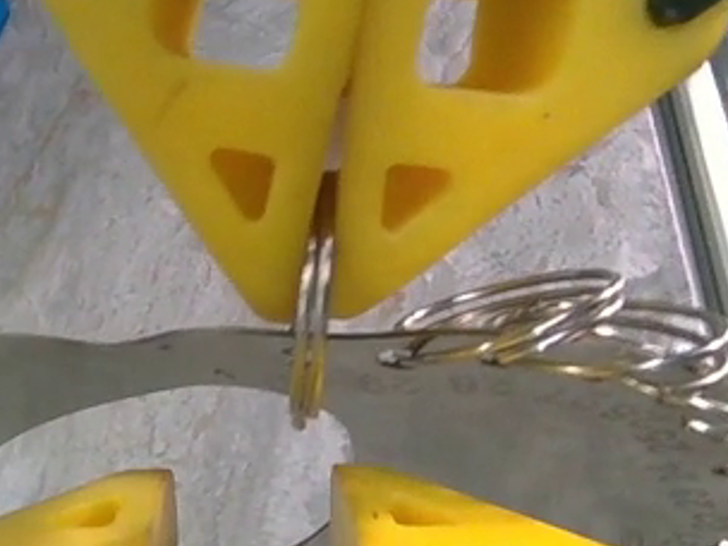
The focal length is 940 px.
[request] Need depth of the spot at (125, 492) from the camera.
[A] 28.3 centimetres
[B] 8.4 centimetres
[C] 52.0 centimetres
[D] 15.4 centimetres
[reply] [B] 8.4 centimetres
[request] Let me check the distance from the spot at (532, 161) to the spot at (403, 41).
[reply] 1.4 centimetres
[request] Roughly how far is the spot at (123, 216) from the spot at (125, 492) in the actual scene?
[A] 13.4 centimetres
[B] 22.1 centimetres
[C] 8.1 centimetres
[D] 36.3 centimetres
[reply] [B] 22.1 centimetres
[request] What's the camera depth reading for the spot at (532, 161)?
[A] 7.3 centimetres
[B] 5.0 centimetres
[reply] [A] 7.3 centimetres
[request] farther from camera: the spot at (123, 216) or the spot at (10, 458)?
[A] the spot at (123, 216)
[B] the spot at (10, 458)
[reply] [A] the spot at (123, 216)
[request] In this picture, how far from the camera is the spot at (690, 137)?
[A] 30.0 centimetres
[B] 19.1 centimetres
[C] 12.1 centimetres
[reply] [A] 30.0 centimetres
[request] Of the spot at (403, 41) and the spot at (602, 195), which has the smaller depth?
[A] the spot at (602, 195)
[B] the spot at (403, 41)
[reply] [B] the spot at (403, 41)
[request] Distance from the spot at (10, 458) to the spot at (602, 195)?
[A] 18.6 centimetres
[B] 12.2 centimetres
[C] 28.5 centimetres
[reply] [A] 18.6 centimetres
